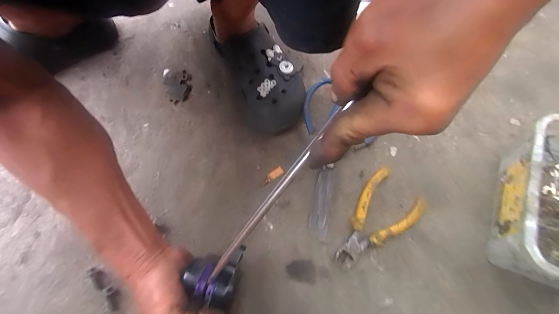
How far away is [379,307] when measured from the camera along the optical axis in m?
0.33

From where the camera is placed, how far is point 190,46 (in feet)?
1.57

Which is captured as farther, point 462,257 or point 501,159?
point 501,159

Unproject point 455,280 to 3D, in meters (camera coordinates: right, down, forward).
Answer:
(0.224, 0.157, 0.339)

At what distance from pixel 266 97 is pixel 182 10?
30.8cm

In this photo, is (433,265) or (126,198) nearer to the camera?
(126,198)

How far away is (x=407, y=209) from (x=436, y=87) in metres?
0.31

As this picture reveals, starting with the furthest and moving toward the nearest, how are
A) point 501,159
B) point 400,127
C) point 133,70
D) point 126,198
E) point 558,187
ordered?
point 133,70
point 501,159
point 558,187
point 126,198
point 400,127

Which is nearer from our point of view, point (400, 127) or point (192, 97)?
point (400, 127)

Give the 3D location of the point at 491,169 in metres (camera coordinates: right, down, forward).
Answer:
(0.319, 0.019, 0.400)

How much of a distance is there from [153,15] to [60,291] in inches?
18.47

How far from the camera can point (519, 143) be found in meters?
0.41

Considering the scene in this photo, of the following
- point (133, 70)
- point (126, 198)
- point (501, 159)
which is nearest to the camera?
point (126, 198)

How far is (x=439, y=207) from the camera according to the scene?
1.238ft

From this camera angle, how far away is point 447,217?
37.1 cm

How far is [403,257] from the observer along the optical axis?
349mm

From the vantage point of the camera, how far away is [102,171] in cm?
26.6

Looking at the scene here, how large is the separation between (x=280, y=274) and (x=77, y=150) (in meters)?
0.27

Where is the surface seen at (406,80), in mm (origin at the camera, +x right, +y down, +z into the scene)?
(56, -34, 116)

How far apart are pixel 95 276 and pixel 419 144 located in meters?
0.49

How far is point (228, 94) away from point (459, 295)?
1.414ft

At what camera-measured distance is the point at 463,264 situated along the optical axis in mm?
349

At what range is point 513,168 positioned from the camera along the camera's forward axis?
0.35 m
